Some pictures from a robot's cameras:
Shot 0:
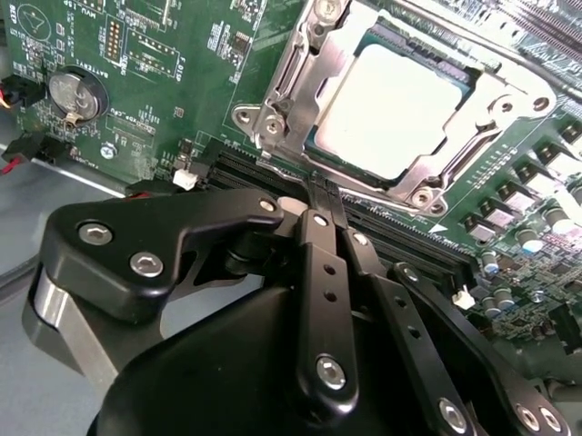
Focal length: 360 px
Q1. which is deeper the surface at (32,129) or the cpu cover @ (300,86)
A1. the surface at (32,129)

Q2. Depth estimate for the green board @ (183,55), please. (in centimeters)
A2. about 13.3 centimetres

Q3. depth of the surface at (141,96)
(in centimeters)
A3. about 14.7 centimetres

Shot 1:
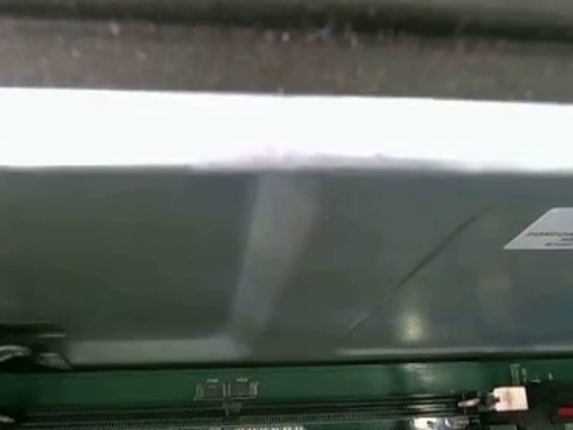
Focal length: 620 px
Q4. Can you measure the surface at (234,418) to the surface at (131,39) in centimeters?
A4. about 14.9 centimetres

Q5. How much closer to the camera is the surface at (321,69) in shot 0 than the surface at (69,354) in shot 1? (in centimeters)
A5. 4.8 centimetres

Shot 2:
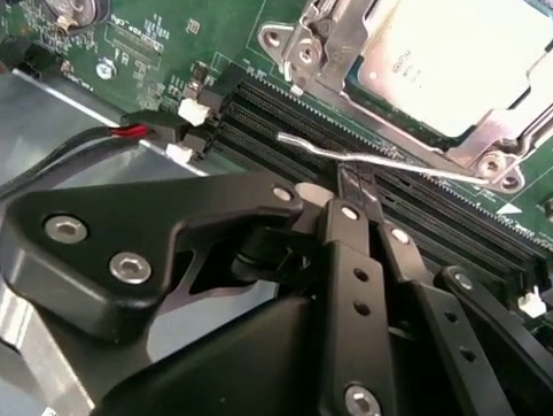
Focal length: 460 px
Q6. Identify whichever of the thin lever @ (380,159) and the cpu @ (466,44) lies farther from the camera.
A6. the thin lever

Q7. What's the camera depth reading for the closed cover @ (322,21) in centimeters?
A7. about 13.1 centimetres

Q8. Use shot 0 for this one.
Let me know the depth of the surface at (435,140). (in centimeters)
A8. about 13.3 centimetres

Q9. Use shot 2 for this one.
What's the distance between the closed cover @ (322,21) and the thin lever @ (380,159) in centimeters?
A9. about 5.2 centimetres

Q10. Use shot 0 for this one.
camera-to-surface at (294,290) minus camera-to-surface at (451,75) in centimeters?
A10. about -3.1 centimetres

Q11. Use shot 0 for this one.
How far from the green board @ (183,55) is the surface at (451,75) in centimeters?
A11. about 9.6 centimetres

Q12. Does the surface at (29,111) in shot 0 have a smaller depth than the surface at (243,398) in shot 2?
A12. nope

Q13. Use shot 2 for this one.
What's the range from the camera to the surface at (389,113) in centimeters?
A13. about 14.4 centimetres

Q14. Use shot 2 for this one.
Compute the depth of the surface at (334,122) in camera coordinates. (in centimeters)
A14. about 15.9 centimetres

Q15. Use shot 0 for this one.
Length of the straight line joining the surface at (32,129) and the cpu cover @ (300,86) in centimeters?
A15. about 12.9 centimetres

